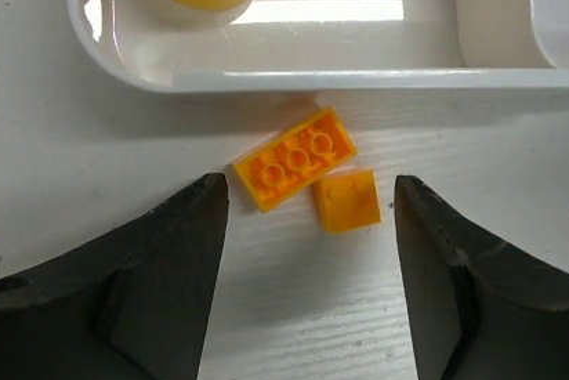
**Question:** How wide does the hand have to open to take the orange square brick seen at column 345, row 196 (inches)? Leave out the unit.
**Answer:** 0.7

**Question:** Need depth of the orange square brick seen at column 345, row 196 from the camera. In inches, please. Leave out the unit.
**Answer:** 6.1

